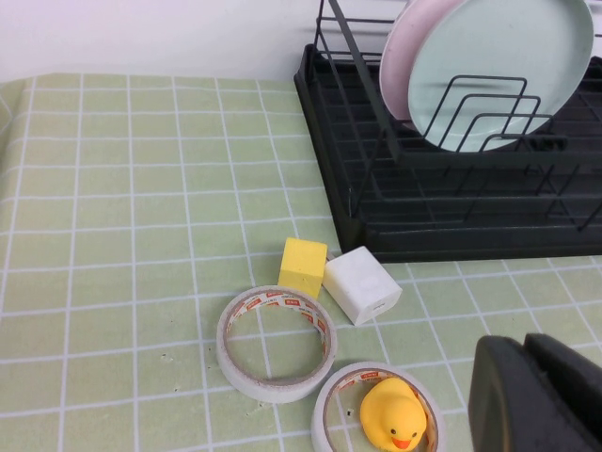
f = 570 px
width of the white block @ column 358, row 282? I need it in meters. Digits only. 0.049
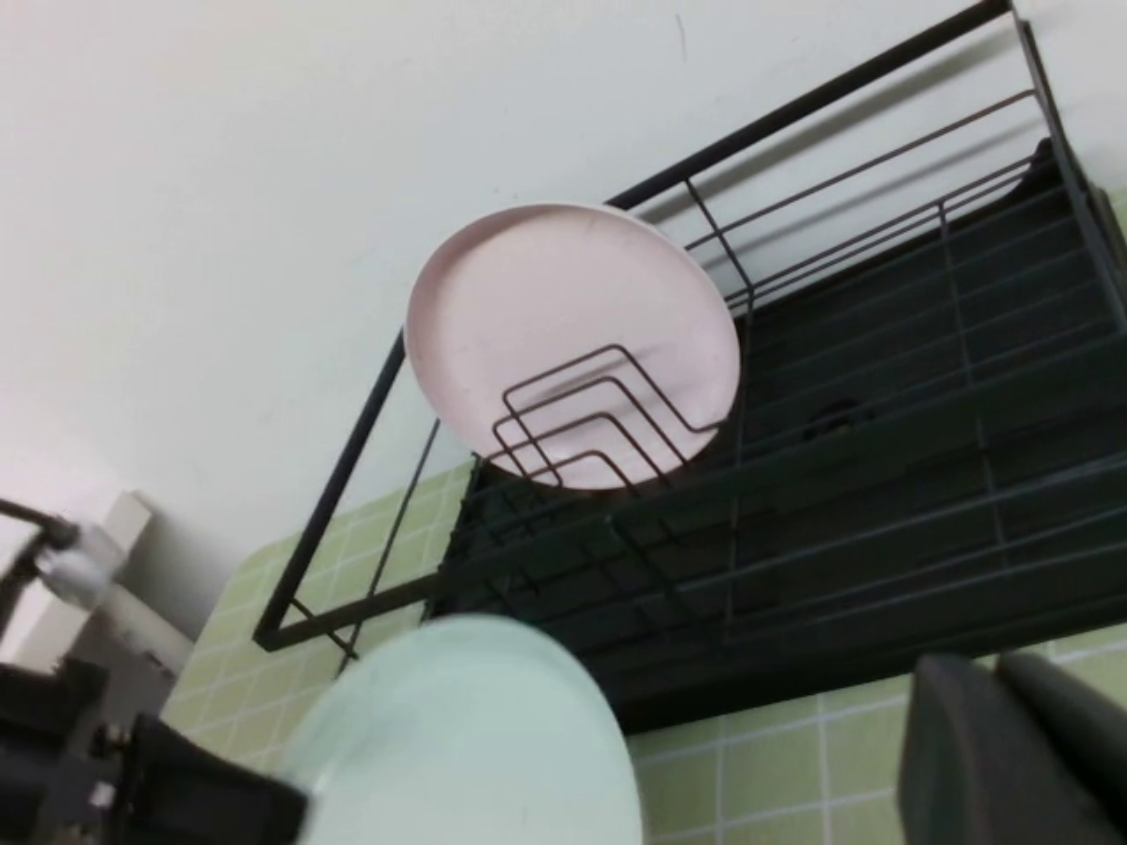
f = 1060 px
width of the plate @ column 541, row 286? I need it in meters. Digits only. 0.193
